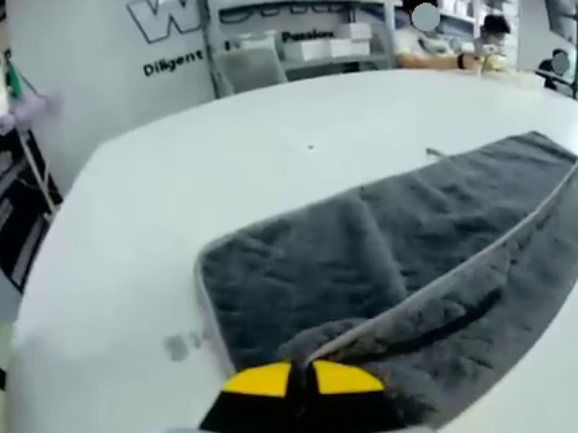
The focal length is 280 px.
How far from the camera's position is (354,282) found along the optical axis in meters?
0.20

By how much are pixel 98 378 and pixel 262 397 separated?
187mm

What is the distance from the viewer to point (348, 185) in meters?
0.32

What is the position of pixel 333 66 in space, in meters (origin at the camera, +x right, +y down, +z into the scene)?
(0.413, -1.514, 2.517)

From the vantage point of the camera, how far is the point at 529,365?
0.392 ft

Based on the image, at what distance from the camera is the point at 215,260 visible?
240 millimetres

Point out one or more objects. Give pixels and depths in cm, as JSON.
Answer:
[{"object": "white worktop", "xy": [294, 140], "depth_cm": 45.8}, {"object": "towel", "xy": [428, 247], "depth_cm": 21.7}]

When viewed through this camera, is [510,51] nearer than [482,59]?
No

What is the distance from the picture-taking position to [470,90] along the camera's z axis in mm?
715

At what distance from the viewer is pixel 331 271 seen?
213 millimetres

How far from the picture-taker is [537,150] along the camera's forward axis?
0.34 meters

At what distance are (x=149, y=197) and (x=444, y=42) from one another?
1.74m

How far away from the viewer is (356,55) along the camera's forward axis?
207.2 cm

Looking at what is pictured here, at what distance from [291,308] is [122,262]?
20.7 cm

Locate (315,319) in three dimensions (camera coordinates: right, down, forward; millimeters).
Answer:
(17, 70, 181)

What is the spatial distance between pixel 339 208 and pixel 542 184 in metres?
0.29

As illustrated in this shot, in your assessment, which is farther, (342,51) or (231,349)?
(342,51)

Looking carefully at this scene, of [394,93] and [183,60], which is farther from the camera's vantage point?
[183,60]
